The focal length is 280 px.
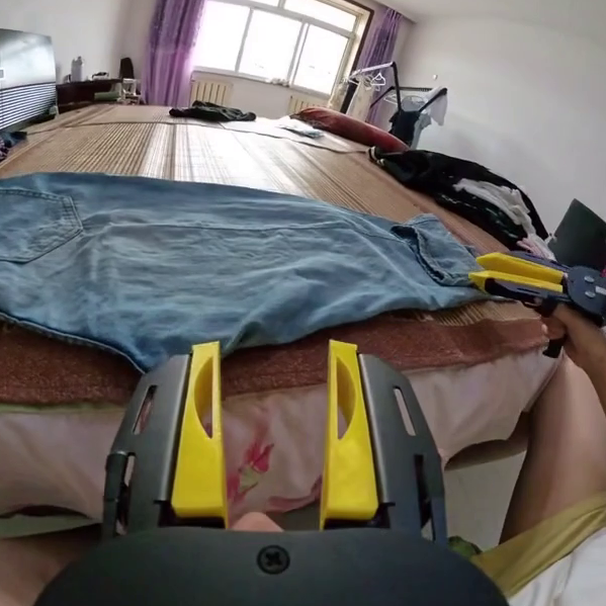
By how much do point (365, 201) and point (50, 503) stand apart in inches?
43.38

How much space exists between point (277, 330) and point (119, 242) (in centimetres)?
27.8

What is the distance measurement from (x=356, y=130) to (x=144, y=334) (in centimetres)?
255.0

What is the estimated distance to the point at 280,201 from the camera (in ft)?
2.129

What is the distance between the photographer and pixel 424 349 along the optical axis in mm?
423

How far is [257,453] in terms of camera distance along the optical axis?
0.273m

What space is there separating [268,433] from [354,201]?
0.827m

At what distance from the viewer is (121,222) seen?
42.1 centimetres

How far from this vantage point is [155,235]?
16.60 inches

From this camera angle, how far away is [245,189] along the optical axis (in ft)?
2.057

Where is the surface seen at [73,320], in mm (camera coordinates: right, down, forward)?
(-247, 11, 246)

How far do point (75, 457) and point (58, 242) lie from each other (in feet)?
1.065

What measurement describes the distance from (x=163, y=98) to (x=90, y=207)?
200.61 inches

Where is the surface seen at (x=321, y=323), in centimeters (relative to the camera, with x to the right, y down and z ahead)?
(2.4, 2.6, 38.0)

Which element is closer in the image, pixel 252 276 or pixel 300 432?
pixel 300 432

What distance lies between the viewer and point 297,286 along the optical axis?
0.413 m

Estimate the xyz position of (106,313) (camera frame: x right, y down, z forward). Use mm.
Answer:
(-215, 5, 268)

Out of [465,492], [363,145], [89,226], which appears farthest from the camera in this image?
[363,145]

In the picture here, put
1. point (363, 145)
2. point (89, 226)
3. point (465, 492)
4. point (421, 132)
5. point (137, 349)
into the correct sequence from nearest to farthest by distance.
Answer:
point (137, 349), point (89, 226), point (465, 492), point (363, 145), point (421, 132)

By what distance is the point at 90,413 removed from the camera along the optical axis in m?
0.210

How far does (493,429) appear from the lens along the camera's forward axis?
1.722ft

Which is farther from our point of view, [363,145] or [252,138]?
[363,145]

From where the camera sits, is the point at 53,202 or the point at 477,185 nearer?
the point at 53,202
